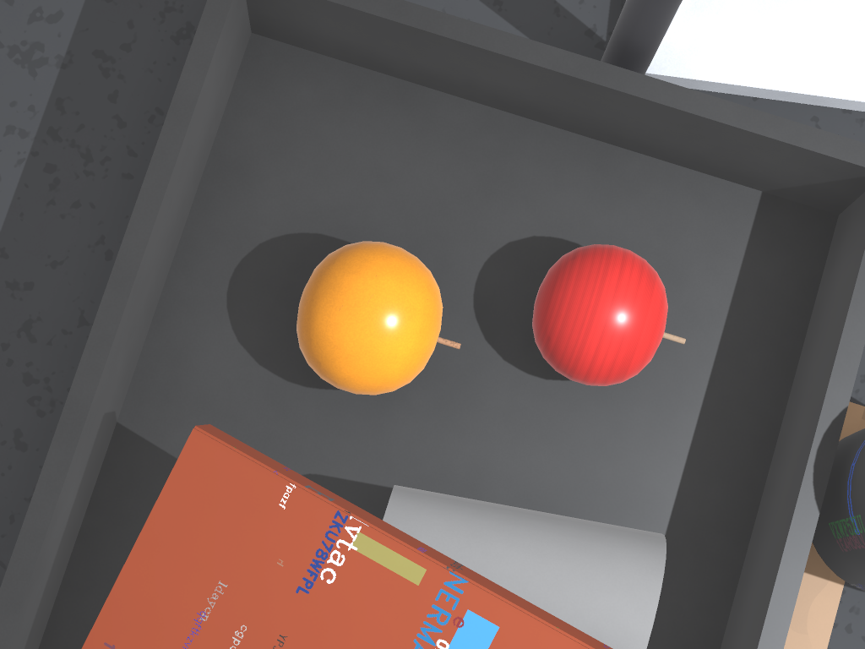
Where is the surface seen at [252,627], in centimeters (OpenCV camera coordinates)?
(-6.9, 11.6, 68.6)

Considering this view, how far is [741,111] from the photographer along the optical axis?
2.437 ft

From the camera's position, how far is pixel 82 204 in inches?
31.51

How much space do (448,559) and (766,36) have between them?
0.968ft

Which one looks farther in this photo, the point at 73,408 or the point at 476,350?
the point at 476,350

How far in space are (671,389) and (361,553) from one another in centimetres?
18.6

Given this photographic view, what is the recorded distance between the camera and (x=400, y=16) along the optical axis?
744mm

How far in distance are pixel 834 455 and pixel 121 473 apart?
11.92 inches

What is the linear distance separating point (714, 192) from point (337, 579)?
262mm

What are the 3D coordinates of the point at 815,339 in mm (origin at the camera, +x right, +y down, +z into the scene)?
(167, 6, 777)

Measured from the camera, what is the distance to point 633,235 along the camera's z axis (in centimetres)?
80.6

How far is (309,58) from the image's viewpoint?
814 millimetres

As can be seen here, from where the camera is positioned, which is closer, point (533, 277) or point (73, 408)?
point (73, 408)

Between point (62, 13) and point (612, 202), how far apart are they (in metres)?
0.27

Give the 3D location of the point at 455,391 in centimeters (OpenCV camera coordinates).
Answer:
(1.0, 3.0, 78.9)

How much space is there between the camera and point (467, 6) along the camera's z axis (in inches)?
32.48

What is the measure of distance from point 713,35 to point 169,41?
0.25 metres

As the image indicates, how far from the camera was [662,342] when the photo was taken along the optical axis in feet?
2.62

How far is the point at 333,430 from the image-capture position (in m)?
0.78

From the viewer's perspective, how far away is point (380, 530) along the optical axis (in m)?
0.68

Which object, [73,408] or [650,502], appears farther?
[650,502]
